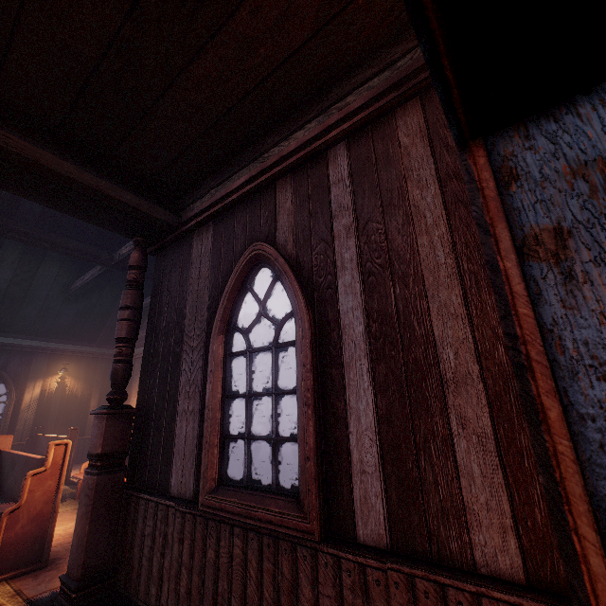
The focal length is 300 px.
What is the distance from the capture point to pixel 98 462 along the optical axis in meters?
3.01

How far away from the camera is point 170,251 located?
4.07 meters

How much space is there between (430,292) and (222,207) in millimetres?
2490

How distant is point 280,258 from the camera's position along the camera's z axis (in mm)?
2594

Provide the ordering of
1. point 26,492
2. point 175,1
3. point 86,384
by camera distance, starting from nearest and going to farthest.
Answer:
1. point 175,1
2. point 26,492
3. point 86,384

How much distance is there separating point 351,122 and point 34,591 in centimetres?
528

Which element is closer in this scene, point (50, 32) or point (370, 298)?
point (370, 298)

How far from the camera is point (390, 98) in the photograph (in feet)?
7.41

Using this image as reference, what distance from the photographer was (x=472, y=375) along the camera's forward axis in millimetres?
1596

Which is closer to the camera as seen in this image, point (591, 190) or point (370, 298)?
point (591, 190)

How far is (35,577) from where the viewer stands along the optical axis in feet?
10.6

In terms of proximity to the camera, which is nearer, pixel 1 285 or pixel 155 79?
pixel 155 79

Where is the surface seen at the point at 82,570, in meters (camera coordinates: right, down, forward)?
(-1.97, 2.39, 2.71)

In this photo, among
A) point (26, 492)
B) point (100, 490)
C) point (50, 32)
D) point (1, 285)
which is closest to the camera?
point (50, 32)

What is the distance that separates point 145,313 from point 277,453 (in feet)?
40.3

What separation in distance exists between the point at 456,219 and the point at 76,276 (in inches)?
485

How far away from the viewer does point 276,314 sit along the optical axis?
19.6 ft

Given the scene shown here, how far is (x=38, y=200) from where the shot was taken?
3252 millimetres

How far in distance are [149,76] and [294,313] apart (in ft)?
7.84

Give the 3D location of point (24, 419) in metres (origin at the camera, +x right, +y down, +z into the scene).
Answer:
(-9.17, 3.85, 9.97)

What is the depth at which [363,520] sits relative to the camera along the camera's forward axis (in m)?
1.75

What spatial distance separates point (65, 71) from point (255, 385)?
174 inches

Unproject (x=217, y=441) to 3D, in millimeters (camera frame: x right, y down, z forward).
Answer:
(-730, 1181, 2580)
